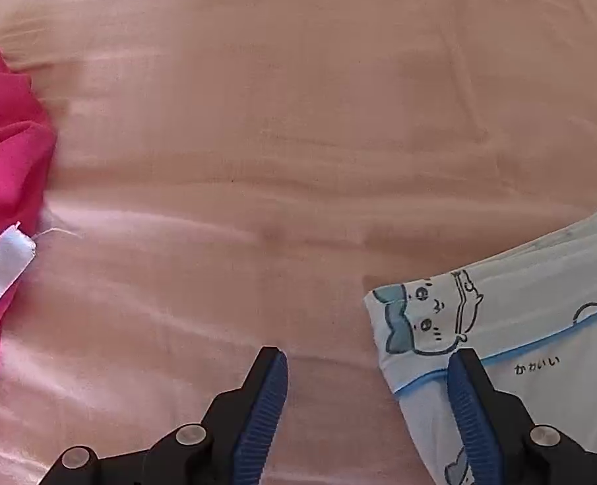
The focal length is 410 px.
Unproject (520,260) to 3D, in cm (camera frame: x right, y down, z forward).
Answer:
(12.2, 1.0, 20.2)

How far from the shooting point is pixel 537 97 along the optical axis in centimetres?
25.0

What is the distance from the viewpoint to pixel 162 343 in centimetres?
19.1

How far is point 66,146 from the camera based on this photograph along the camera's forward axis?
0.235 meters

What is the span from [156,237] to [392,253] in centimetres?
12.5

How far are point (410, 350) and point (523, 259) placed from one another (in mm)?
85

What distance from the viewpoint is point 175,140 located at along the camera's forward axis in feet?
0.769

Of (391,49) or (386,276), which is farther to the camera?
(391,49)

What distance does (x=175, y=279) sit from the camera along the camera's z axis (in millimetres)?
203

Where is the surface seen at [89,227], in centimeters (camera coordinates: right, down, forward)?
(-12.1, -0.9, 21.3)

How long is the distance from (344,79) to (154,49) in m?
0.142

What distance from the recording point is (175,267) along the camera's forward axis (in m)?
0.205

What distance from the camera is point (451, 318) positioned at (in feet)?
0.625

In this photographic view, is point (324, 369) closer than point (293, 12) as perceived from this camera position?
Yes

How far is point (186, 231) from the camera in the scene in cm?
21.2

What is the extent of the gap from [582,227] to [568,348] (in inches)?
3.10

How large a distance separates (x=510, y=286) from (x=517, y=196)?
0.058 meters

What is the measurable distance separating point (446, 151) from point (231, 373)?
0.174 m

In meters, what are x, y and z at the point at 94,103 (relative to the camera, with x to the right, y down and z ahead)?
(-0.144, -0.094, 0.247)

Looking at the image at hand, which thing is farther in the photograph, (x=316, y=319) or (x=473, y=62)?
(x=473, y=62)

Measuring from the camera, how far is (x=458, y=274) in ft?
0.657
